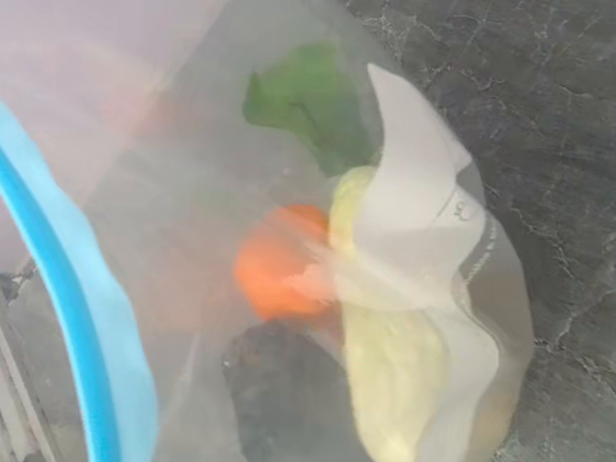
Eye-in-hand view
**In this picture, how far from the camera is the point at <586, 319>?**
Estimated at 37.8 cm.

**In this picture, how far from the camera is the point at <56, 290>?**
Estimated at 7.4 cm.

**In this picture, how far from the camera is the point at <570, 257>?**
Estimated at 38.9 cm.

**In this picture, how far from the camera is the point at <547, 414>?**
Estimated at 37.2 cm.

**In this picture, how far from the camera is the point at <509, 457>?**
Estimated at 37.5 cm.

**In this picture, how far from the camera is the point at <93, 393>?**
Estimated at 7.1 cm.

